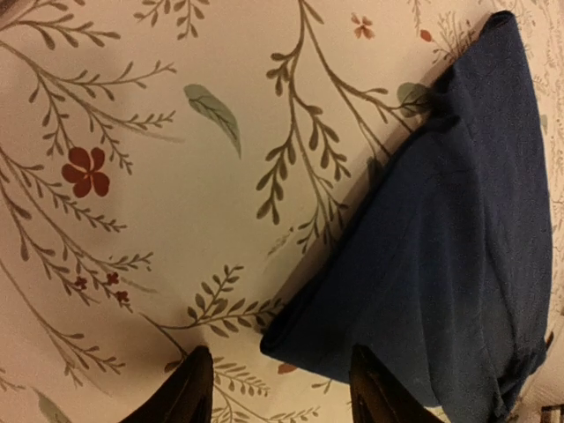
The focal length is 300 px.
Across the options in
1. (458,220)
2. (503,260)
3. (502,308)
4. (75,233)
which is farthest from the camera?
(502,308)

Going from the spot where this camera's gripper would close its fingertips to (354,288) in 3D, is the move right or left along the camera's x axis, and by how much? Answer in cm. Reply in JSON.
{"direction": "right", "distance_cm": 2.9}

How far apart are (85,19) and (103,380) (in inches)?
4.45

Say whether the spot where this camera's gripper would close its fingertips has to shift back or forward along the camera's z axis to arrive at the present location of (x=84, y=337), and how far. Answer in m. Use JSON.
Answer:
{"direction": "back", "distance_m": 0.018}

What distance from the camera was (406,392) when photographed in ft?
0.205

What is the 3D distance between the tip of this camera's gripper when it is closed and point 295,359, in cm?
1.7

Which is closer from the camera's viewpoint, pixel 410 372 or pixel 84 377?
pixel 84 377

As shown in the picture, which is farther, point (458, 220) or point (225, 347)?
point (458, 220)

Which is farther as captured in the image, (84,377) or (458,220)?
(458,220)

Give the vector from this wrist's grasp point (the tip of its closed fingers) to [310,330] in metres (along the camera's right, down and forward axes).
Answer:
(0.011, -0.006, 0.013)

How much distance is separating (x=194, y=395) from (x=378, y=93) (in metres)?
0.117

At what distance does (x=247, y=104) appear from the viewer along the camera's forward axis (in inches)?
3.28

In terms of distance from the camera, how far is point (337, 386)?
127 millimetres

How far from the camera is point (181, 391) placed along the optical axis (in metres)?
0.065

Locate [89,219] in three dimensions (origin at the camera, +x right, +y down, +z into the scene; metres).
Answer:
(-0.052, 0.003, 0.071)

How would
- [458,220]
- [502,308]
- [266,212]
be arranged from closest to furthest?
[266,212] → [458,220] → [502,308]

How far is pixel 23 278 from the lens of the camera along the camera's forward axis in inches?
2.55

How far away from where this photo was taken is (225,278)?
0.300 ft

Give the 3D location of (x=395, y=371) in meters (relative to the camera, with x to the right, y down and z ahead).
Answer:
(0.064, 0.090, 0.140)

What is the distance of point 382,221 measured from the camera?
110 mm

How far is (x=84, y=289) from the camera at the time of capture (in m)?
0.073

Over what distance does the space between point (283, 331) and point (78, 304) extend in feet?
0.231

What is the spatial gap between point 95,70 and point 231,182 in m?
0.050

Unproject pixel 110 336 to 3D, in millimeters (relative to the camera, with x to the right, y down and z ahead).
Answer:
(-53, 41, 79)

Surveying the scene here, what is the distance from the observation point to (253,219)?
91mm

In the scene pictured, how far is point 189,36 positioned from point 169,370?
0.107m

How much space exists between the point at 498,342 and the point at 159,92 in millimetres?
331
